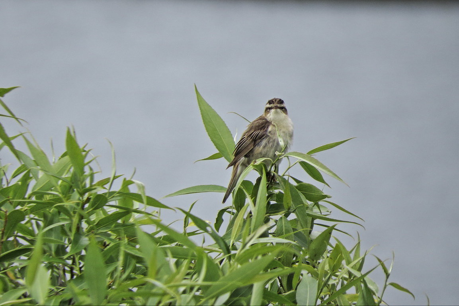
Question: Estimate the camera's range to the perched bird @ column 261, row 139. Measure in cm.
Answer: The depth is 62.1 centimetres.

